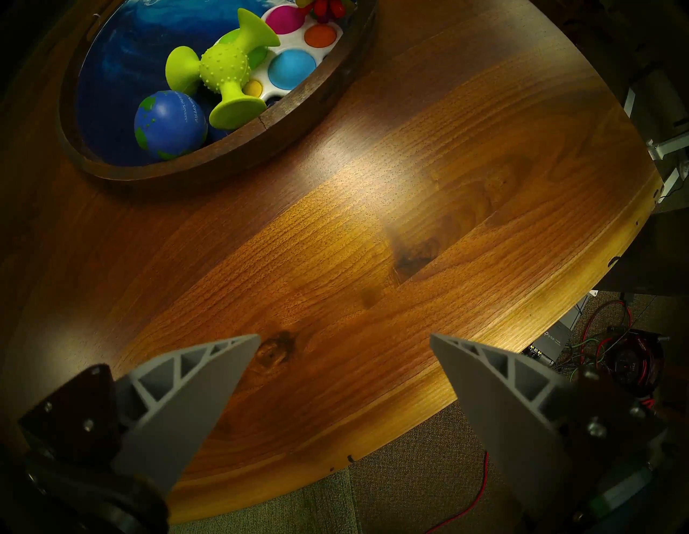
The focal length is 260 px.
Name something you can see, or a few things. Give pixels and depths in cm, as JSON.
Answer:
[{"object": "tray", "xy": [224, 149], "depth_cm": 20.7}]

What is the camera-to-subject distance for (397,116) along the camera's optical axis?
0.252 metres

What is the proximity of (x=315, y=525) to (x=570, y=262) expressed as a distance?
0.427 meters

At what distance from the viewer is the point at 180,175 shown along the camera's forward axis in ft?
0.706

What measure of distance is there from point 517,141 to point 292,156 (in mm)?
237

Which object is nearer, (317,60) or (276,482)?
(317,60)

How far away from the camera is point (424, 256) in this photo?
0.829 feet

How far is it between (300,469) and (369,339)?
0.164 m

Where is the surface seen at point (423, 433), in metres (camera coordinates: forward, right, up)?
(1.011, 0.331, -0.682)

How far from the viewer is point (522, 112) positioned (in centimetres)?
24.9

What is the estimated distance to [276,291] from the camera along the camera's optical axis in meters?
0.256

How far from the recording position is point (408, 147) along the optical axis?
252 mm

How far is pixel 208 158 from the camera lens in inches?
8.18

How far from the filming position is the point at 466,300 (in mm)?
252

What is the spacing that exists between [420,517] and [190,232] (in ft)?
4.968

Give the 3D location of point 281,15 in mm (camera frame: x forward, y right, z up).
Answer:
(227, -65, 266)
